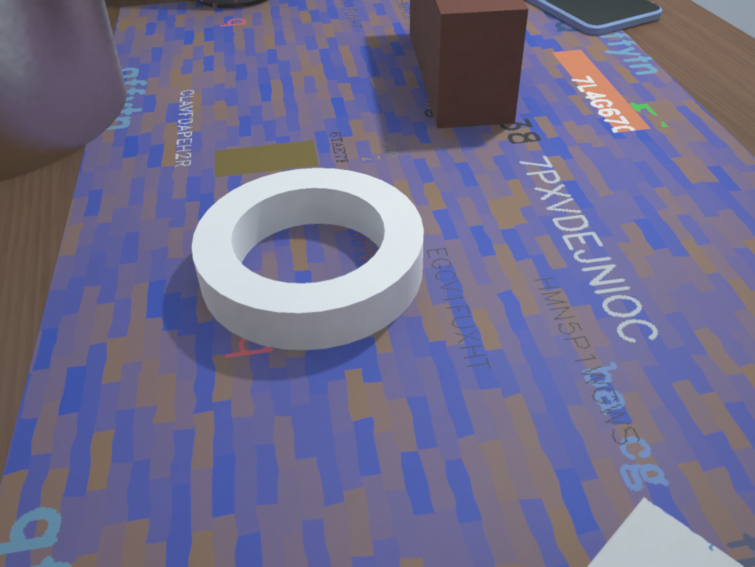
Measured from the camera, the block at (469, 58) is 44.1 cm away.
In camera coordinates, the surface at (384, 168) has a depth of 43.8 cm.
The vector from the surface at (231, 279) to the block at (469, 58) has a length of 21.5 cm.
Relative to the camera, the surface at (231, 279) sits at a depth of 33.0 cm.
